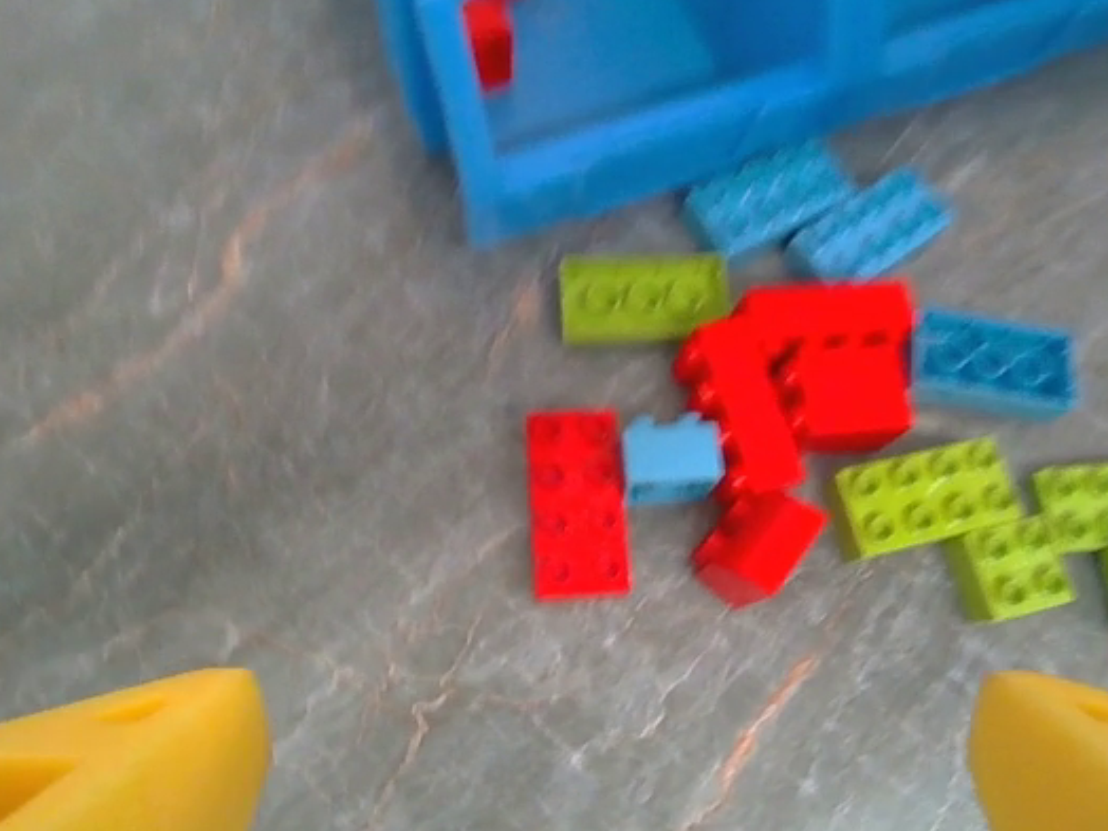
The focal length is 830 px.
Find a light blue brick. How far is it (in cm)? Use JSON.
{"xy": [673, 462], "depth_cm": 27.7}
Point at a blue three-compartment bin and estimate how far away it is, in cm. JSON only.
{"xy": [703, 30], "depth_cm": 37.2}
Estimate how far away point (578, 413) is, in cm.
29.2
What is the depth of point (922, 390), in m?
0.314
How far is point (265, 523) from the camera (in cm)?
28.6
